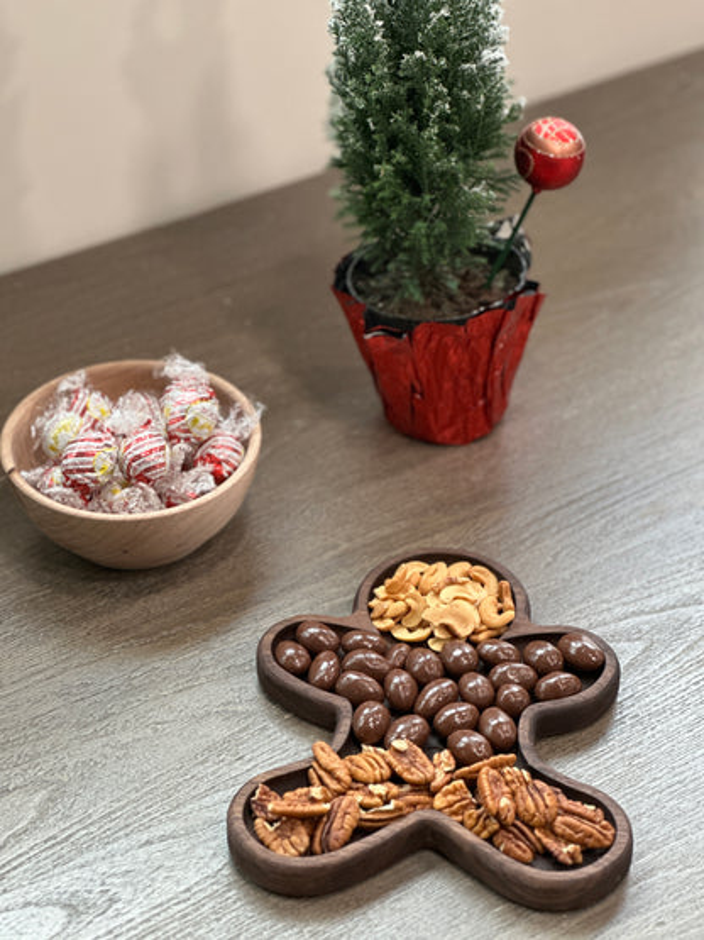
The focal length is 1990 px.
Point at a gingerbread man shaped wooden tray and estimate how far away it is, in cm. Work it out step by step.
Location: (434, 742)
Edges: (251, 779), (616, 803)
Apparent size = √((616 - 251)² + (803 - 779)²) = 366 px
Actual size ≈ 21.2 cm
Distance = focal length · actual size / apparent size = 1990 · 21.2 / 366 = 115.3 cm
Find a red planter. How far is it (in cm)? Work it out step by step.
Location: (444, 363)
Edges: (363, 356), (517, 366)
Apparent size = √((517 - 363)² + (366 - 356)²) = 154 px
Actual size ≈ 10.7 cm
Distance = focal length · actual size / apparent size = 1990 · 10.7 / 154 = 138.3 cm
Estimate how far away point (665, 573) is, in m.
1.287
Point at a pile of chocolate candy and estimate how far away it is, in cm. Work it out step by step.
Location: (440, 685)
Edges: (275, 658), (579, 688)
Apparent size = √((579 - 275)² + (688 - 658)²) = 305 px
Actual size ≈ 18.3 cm
Distance = focal length · actual size / apparent size = 1990 · 18.3 / 305 = 119.4 cm
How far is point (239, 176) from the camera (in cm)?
174.9
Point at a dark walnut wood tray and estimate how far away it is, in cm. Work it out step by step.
Location: (434, 823)
Edges: (251, 779), (616, 803)
Apparent size = √((616 - 251)² + (803 - 779)²) = 366 px
Actual size ≈ 20.1 cm
Distance = focal length · actual size / apparent size = 1990 · 20.1 / 366 = 109.3 cm
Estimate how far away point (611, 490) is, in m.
1.367
